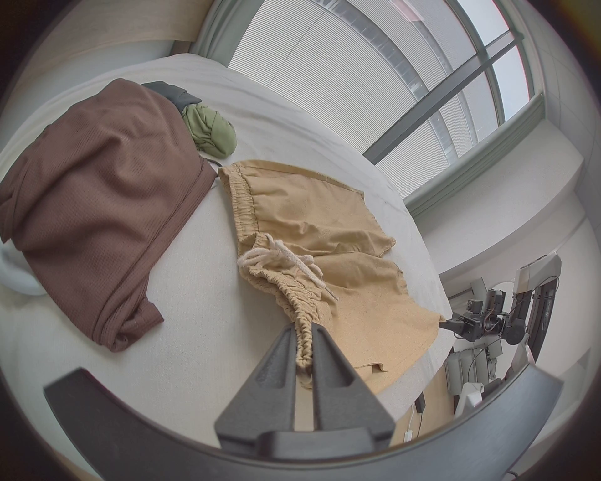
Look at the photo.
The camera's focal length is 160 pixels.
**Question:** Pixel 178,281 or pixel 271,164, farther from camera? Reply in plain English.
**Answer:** Of pixel 178,281 and pixel 271,164, the one sitting further away is pixel 271,164.

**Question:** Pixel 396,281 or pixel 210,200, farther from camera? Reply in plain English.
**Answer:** Of pixel 396,281 and pixel 210,200, the one sitting further away is pixel 396,281.

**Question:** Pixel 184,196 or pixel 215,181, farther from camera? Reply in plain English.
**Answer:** Of pixel 184,196 and pixel 215,181, the one sitting further away is pixel 215,181.

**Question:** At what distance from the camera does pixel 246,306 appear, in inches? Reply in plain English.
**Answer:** The scene depth at pixel 246,306 is 6.6 inches.

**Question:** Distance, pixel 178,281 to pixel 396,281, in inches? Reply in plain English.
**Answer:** Between pixel 178,281 and pixel 396,281, the distance is 16.9 inches.

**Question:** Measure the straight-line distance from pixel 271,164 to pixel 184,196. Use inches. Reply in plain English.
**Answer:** The estimated distance from pixel 184,196 to pixel 271,164 is 7.0 inches.

